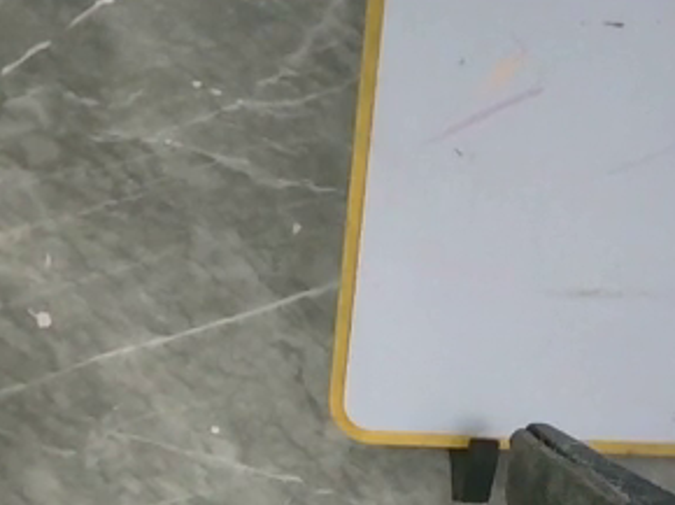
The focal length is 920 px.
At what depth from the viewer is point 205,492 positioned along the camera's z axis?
411mm

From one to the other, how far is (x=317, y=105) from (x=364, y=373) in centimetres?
15.6

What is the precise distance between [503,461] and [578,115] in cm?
16.0

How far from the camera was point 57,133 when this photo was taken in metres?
0.459

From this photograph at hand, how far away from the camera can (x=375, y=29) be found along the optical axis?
0.356 metres

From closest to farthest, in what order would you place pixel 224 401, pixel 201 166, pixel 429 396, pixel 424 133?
pixel 424 133 → pixel 429 396 → pixel 224 401 → pixel 201 166

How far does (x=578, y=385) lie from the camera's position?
0.405 metres

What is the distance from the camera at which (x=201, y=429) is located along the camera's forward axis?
0.420m

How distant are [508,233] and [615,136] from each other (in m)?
0.056

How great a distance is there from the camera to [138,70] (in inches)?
18.71

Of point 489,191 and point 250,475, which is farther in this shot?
point 250,475

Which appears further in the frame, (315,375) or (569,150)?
(315,375)

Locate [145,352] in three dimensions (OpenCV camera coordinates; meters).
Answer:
(-0.092, 0.048, 0.429)

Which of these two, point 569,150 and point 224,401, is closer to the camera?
point 569,150

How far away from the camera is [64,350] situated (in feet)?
1.391

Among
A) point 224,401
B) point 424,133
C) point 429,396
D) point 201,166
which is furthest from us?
point 201,166

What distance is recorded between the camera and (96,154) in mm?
458

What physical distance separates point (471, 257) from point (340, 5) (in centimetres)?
18.5

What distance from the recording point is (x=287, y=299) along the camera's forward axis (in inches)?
17.54

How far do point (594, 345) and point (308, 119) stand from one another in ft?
0.600

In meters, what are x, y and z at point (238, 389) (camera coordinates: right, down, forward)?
(-0.047, 0.065, 0.428)

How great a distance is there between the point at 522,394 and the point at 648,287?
0.069 metres

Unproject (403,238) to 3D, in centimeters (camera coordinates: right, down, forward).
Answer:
(2.6, -0.5, 37.9)
